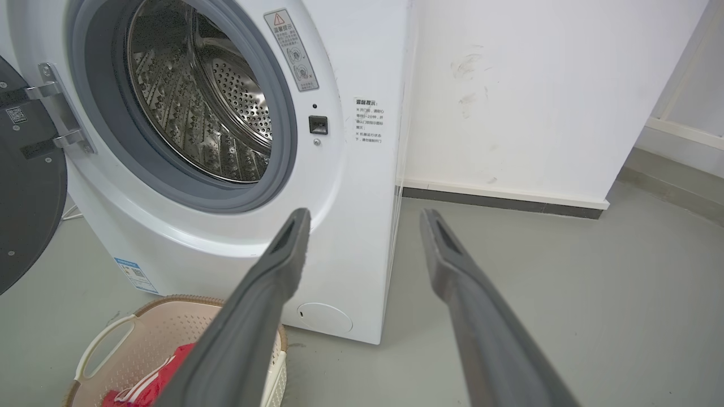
How far away does the point at 98,293 sit from the point where this was shot?
Looks like 0.698 m.
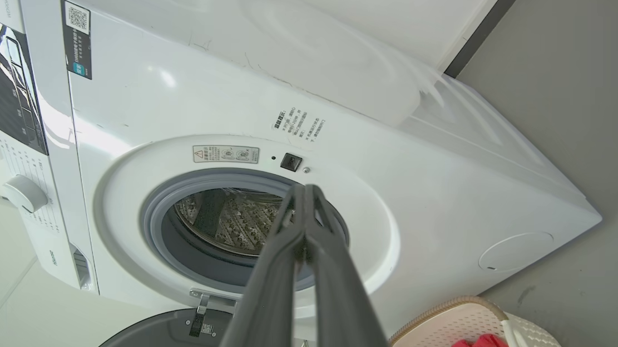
How far away does the control panel at 8,92 sit from the point where this was shot?
Looks like 0.271 m.
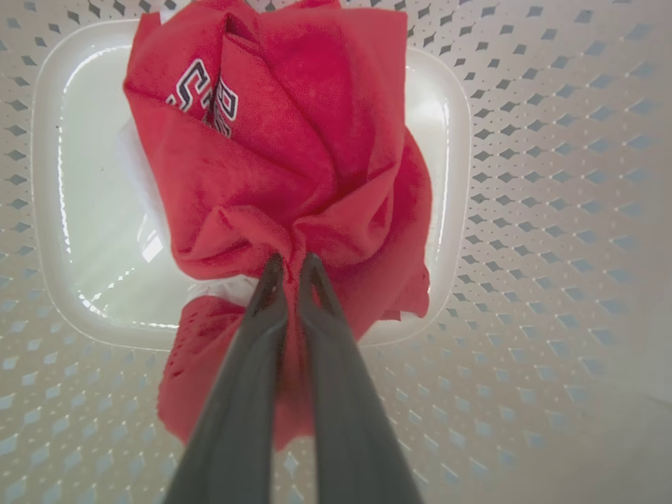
How far away does the point at 40,223 sit from the point where this was shot?
Looks like 0.167 m.
